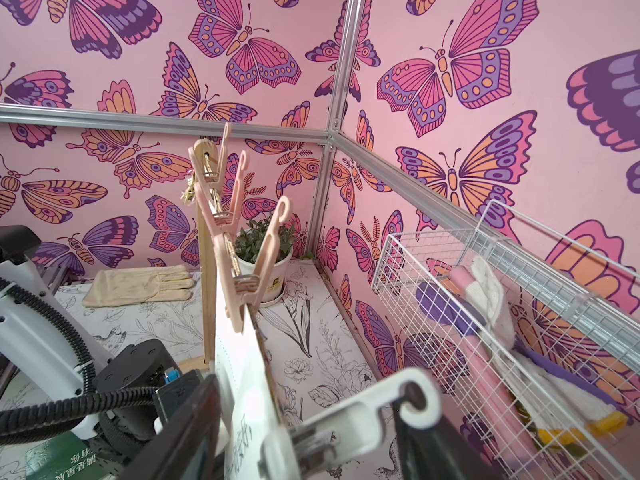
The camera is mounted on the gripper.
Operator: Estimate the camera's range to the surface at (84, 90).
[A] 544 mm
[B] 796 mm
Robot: [A]
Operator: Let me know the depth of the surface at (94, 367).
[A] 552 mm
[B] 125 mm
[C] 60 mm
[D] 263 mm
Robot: [D]
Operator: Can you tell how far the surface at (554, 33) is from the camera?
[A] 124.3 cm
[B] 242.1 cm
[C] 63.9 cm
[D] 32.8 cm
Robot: [D]
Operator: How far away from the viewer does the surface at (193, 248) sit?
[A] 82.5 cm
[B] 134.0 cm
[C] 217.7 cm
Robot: [A]
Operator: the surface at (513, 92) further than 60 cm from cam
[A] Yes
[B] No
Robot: [B]
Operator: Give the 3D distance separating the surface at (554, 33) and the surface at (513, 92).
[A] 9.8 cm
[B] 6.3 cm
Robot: [B]
